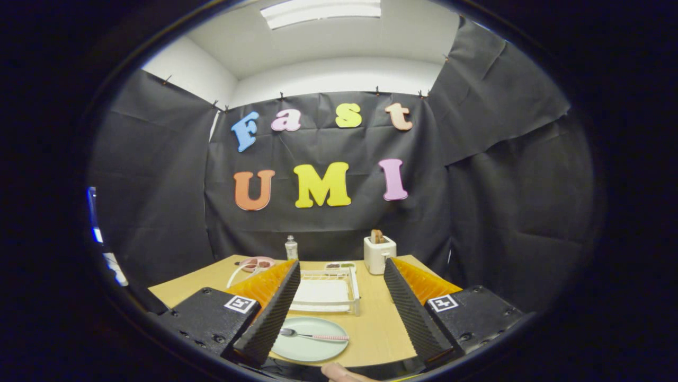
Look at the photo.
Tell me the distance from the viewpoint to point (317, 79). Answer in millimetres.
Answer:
1182 millimetres
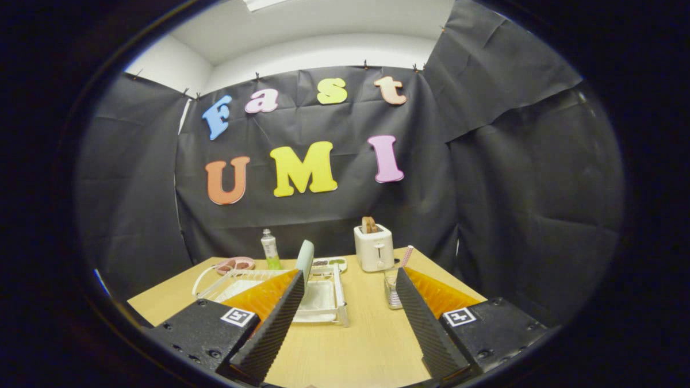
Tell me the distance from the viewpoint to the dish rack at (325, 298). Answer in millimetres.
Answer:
444 millimetres
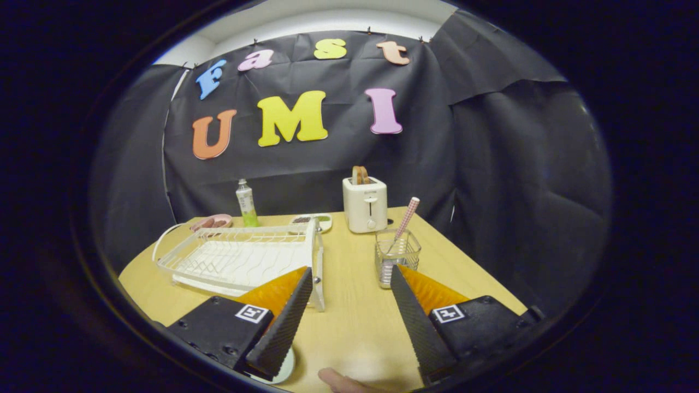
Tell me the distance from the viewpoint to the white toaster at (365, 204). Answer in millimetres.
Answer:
513 millimetres
